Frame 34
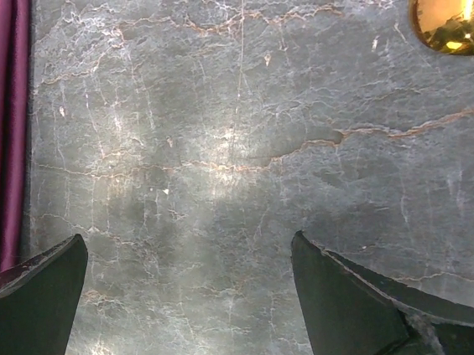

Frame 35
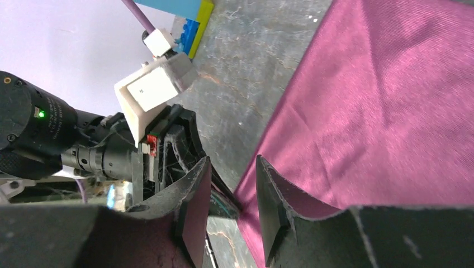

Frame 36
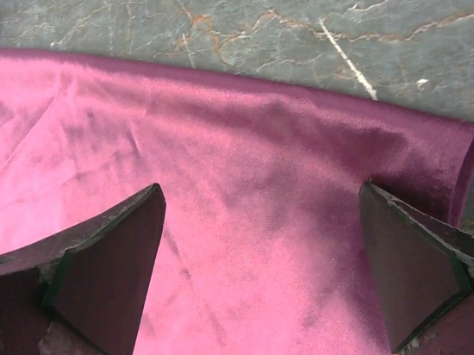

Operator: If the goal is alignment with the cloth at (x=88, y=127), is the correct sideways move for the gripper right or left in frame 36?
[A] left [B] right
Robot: A
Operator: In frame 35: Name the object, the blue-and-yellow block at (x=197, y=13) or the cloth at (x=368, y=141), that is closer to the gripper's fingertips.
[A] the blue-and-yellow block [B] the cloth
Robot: B
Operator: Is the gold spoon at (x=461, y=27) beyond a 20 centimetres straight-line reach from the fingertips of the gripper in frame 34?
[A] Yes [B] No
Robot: B
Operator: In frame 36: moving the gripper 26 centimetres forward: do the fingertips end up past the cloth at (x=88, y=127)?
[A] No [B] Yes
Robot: B
